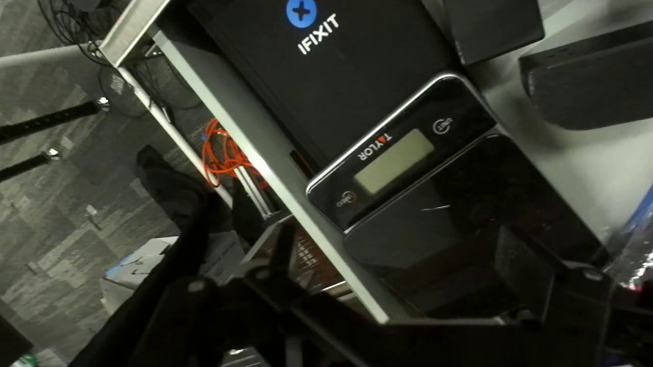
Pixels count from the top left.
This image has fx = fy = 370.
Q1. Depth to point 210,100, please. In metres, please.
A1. 0.277m

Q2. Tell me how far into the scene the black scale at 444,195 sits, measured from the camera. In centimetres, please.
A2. 27.5cm

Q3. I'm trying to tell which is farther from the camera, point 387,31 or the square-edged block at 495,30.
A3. point 387,31

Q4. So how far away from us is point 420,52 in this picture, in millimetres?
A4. 253mm

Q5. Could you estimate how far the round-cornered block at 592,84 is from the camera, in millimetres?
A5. 212mm

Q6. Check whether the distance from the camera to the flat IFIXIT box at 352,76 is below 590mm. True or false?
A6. true

